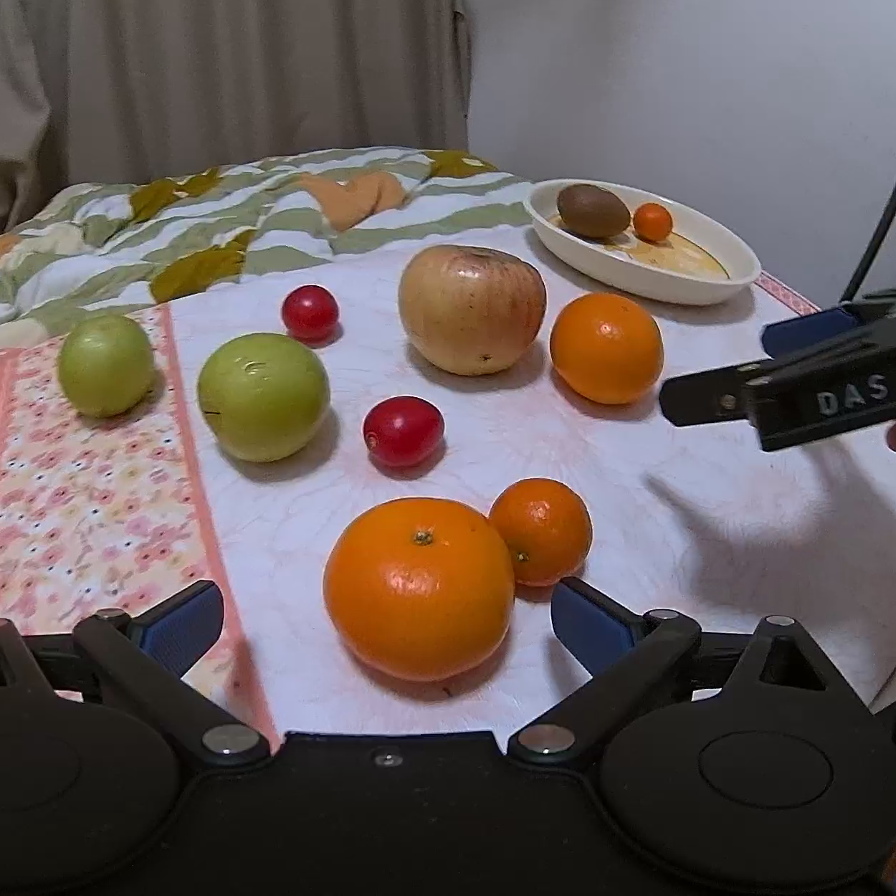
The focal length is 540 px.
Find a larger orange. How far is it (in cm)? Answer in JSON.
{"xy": [418, 577], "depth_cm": 14.0}
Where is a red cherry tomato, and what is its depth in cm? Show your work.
Position in the image: (403, 431)
Edges: (365, 441), (443, 421)
Size in pixels = √((443 − 365)² + (441 − 421)²) = 81 px
Actual size ≈ 3.3 cm
Distance = focal length × actual size / size in pixels = 540 × 3.3 / 81 = 22.0 cm
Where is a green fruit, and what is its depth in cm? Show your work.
Position in the image: (264, 389)
Edges: (207, 424), (322, 366)
Size in pixels = √((322 − 207)² + (424 − 366)²) = 129 px
Actual size ≈ 5.2 cm
Distance = focal length × actual size / size in pixels = 540 × 5.2 / 129 = 21.8 cm
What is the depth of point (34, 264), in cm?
71.3
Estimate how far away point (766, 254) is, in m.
0.70
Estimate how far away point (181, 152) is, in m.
1.16
